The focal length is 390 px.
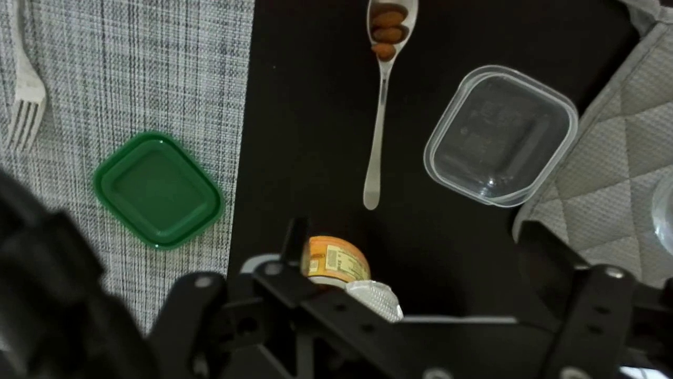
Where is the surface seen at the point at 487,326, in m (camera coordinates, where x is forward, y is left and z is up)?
(0.095, -0.037, -0.033)

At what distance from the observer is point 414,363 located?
72 mm

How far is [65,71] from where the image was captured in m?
0.288

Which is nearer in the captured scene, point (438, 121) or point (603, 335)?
point (603, 335)

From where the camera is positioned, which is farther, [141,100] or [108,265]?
[108,265]

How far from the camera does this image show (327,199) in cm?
32.6

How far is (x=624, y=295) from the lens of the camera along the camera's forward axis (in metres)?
0.102

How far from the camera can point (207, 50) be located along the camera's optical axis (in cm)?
27.8

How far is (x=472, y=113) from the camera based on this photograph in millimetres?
291

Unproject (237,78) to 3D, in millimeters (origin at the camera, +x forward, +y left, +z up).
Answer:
(286, 75, 84)

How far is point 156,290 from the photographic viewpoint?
0.366 m

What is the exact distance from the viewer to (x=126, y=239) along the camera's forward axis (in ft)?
1.130

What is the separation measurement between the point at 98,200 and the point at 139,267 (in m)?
0.071

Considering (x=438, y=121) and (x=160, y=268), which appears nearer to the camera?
(x=438, y=121)

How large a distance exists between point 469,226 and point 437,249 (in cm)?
3.4

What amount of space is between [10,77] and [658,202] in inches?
19.89

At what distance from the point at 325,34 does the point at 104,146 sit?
197 millimetres

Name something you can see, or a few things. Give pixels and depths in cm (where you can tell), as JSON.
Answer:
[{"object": "clear square container", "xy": [502, 137]}, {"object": "spoon", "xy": [379, 126], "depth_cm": 29.7}, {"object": "bowl", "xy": [339, 257], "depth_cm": 30.9}]
